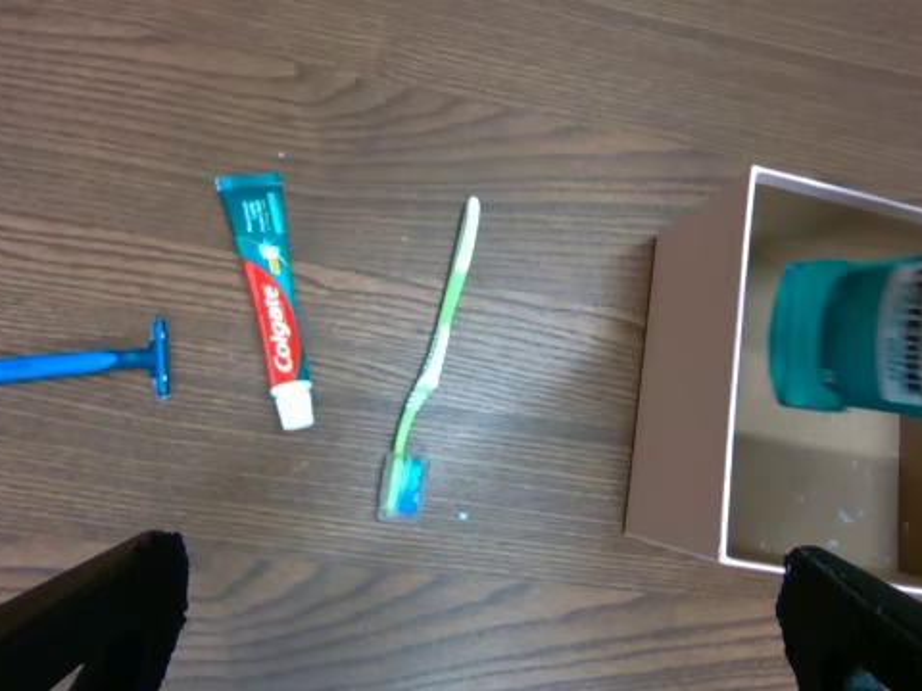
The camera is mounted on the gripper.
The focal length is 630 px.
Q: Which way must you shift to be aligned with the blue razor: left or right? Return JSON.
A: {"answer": "left"}
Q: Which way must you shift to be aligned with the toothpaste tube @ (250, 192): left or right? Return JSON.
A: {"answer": "left"}
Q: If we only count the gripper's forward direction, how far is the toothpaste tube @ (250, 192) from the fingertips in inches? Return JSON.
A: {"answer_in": 10.8}
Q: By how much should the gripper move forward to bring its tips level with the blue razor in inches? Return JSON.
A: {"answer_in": 7.7}
